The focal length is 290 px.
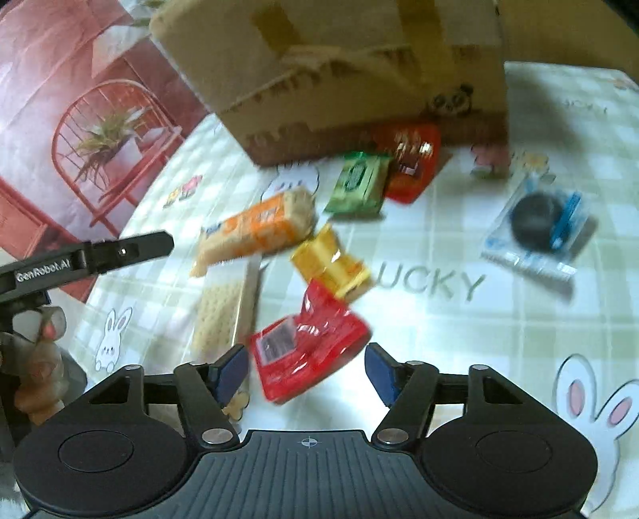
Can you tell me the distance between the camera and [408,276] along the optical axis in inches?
7.76

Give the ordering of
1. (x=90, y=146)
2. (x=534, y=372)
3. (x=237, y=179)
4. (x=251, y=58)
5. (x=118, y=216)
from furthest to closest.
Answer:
(x=118, y=216) → (x=90, y=146) → (x=237, y=179) → (x=251, y=58) → (x=534, y=372)

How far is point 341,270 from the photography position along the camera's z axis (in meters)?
0.21

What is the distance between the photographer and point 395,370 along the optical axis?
0.310ft

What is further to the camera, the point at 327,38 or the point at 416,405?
the point at 327,38

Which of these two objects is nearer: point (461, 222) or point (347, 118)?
point (461, 222)

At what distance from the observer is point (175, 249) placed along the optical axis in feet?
1.15

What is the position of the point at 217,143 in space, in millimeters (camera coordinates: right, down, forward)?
(-155, -237, 470)

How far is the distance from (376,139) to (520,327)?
8.13 inches

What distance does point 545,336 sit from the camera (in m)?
0.13

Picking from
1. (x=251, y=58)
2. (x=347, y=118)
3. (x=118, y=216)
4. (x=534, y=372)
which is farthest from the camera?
(x=118, y=216)

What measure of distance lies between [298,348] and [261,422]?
0.06 m

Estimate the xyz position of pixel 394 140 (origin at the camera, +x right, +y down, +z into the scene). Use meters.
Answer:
(0.081, -0.127, 0.245)

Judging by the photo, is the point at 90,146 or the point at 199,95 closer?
the point at 199,95

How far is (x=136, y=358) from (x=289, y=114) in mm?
304

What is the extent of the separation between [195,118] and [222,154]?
2.098ft

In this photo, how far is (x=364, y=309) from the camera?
201mm

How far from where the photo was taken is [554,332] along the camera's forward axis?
131mm

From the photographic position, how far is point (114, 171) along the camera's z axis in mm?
798

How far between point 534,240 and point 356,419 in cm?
16.0

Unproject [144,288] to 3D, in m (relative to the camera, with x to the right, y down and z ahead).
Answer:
(-0.207, 0.012, 0.346)

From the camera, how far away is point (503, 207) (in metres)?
0.19

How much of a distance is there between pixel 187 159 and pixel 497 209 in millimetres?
510
